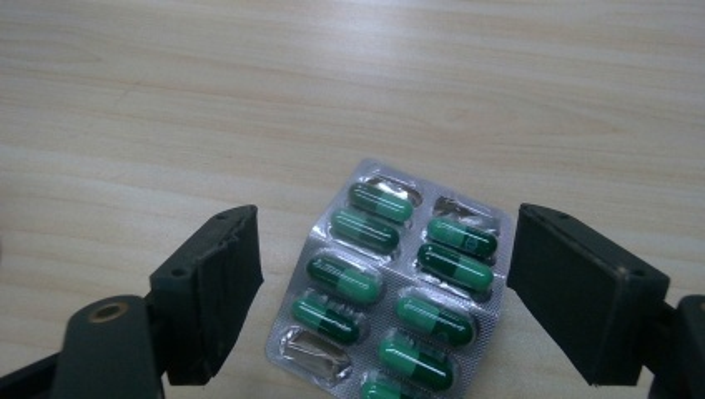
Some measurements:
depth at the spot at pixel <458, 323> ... 93mm
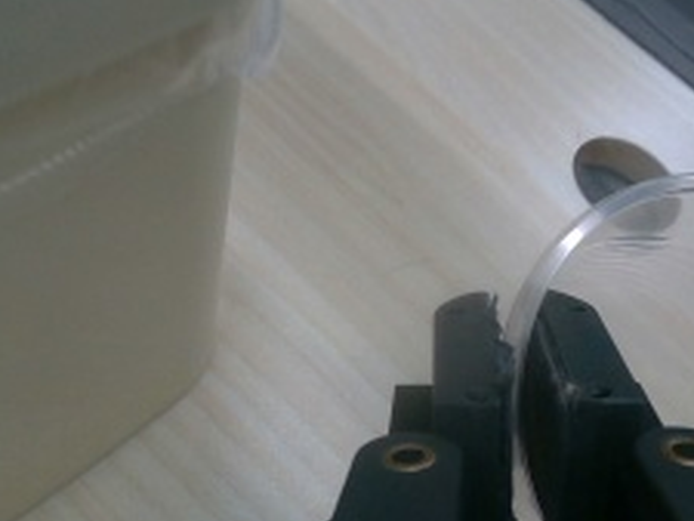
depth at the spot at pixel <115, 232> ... 107mm
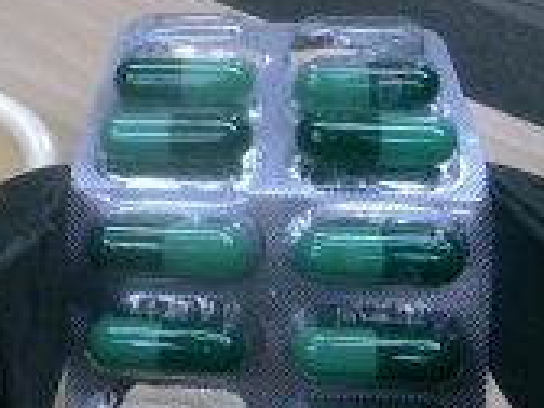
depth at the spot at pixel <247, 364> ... 90mm
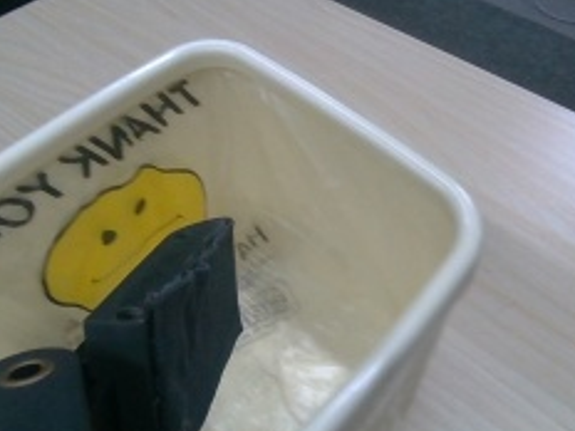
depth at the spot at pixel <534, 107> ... 408mm
